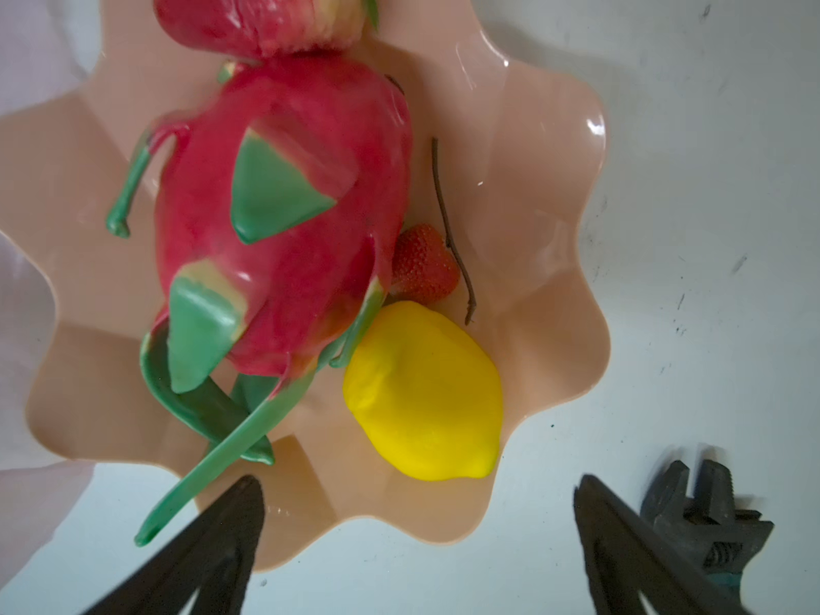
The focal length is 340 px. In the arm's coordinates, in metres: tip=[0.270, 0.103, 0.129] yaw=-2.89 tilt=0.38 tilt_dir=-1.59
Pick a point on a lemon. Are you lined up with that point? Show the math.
Lemon: at (419, 389)
Going straight down, the gripper lands at: (400, 409)
Offset right in the picture ≈ 0.009 m
Offset up in the picture ≈ 0.008 m
Picture right, in the arm's axes = (cos(yaw), sin(yaw)) = (cos(-2.89), sin(-2.89)) = (-0.969, -0.249)
Picture up, in the arm's axes = (-sin(yaw), cos(yaw)) = (0.249, -0.969)
Move = offset right * picture right + offset up * picture up = 0.009 * (-0.969, -0.249) + 0.008 * (0.249, -0.969) = (-0.007, -0.010) m
Target = tip + move = (0.270, 0.103) + (-0.007, -0.010) = (0.263, 0.093) m
Length of the move = sqrt((-0.007)^2 + (-0.010)^2) = 0.012 m
Lined up (within 0.02 m)? 0.012 < 0.02, so yes
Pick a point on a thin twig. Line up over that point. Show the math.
Thin twig: at (448, 230)
Going straight down, the gripper lands at: (400, 409)
Offset right in the picture ≈ 0.027 m
Offset up in the picture ≈ 0.077 m
Picture right, in the arm's axes = (cos(yaw), sin(yaw)) = (cos(-2.89), sin(-2.89)) = (-0.969, -0.249)
Picture up, in the arm's axes = (-sin(yaw), cos(yaw)) = (0.249, -0.969)
Move = offset right * picture right + offset up * picture up = 0.027 * (-0.969, -0.249) + 0.077 * (0.249, -0.969) = (-0.007, -0.081) m
Target = tip + move = (0.270, 0.103) + (-0.007, -0.081) = (0.263, 0.022) m
Length of the move = sqrt((-0.007)^2 + (-0.081)^2) = 0.081 m
Already lined up (within 0.02 m)? 0.081 >= 0.02, so no
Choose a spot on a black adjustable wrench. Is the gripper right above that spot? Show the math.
Black adjustable wrench: at (697, 511)
Going straight down, the gripper lands at: (400, 409)
Offset right in the picture ≈ 0.211 m
Offset up in the picture ≈ -0.099 m
Picture right, in the arm's axes = (cos(yaw), sin(yaw)) = (cos(-2.89), sin(-2.89)) = (-0.969, -0.249)
Picture up, in the arm's axes = (-sin(yaw), cos(yaw)) = (0.249, -0.969)
Move = offset right * picture right + offset up * picture up = 0.211 * (-0.969, -0.249) + (-0.099) * (0.249, -0.969) = (-0.229, 0.043) m
Target = tip + move = (0.270, 0.103) + (-0.229, 0.043) = (0.041, 0.146) m
Length of the move = sqrt((-0.229)^2 + 0.043^2) = 0.233 m
Lined up (within 0.02 m)? 0.233 >= 0.02, so no
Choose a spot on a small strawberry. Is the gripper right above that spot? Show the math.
Small strawberry: at (419, 262)
Going straight down, the gripper lands at: (400, 409)
Offset right in the picture ≈ 0.012 m
Offset up in the picture ≈ 0.061 m
Picture right, in the arm's axes = (cos(yaw), sin(yaw)) = (cos(-2.89), sin(-2.89)) = (-0.969, -0.249)
Picture up, in the arm's axes = (-sin(yaw), cos(yaw)) = (0.249, -0.969)
Move = offset right * picture right + offset up * picture up = 0.012 * (-0.969, -0.249) + 0.061 * (0.249, -0.969) = (0.004, -0.062) m
Target = tip + move = (0.270, 0.103) + (0.004, -0.062) = (0.274, 0.041) m
Length of the move = sqrt(0.004^2 + (-0.062)^2) = 0.062 m
Lined up (within 0.02 m)? 0.062 >= 0.02, so no
